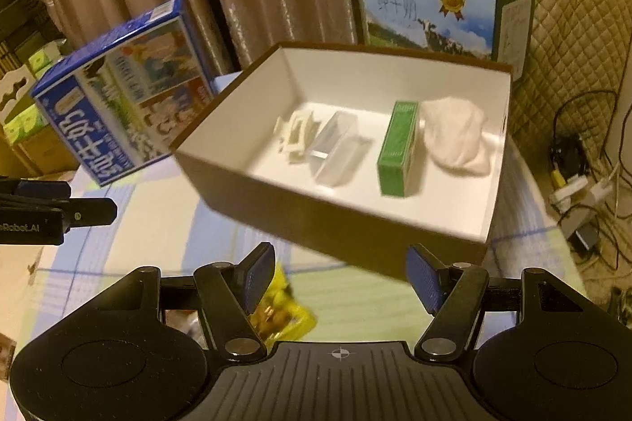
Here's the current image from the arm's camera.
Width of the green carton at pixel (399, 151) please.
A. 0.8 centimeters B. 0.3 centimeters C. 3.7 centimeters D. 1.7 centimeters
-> C. 3.7 centimeters
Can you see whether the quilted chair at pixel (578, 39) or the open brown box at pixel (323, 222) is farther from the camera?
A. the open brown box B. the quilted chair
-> B. the quilted chair
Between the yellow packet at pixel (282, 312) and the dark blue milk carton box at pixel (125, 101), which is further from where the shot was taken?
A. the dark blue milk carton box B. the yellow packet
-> A. the dark blue milk carton box
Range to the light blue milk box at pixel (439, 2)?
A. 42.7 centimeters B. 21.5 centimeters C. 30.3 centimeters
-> A. 42.7 centimeters
